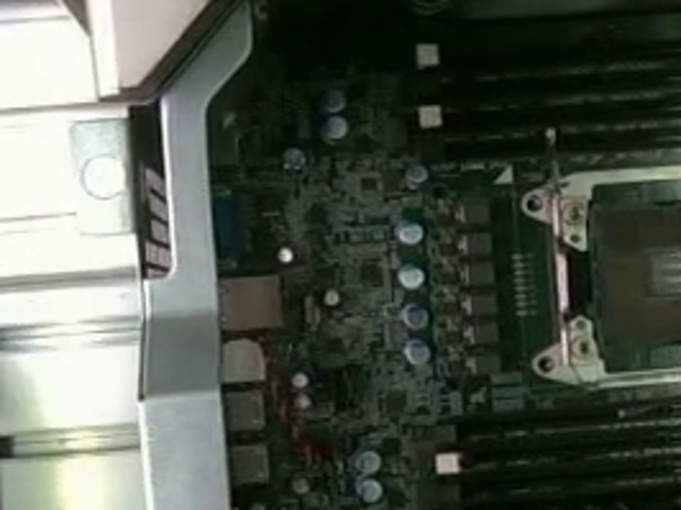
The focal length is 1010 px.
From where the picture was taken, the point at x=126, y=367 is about 0.364 meters away.
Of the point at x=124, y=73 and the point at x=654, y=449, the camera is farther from the point at x=654, y=449.
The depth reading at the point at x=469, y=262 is 0.348 meters.
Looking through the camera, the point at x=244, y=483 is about 0.328 meters away.
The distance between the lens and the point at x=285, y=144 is 0.351 meters.
